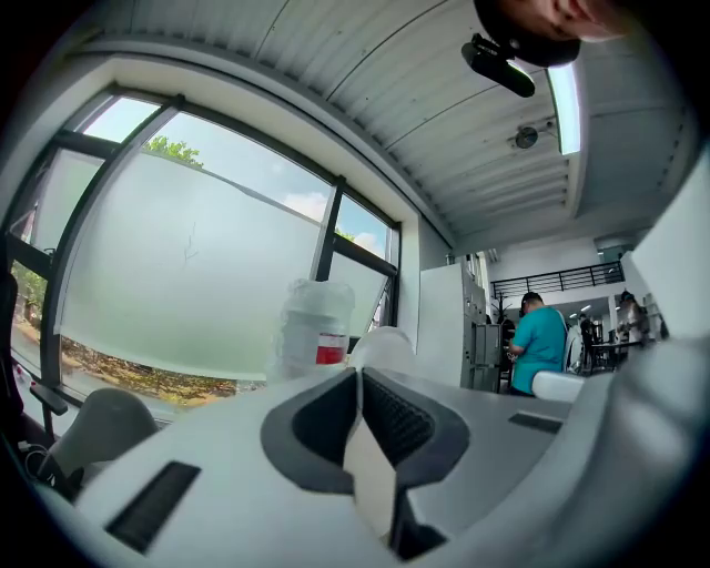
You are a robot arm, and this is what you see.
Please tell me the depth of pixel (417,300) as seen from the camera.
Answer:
1.51 m
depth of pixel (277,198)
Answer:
1.10 m
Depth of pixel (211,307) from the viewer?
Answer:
0.77 m
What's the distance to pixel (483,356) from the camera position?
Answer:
1.35 m
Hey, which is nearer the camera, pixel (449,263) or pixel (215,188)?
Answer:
pixel (215,188)
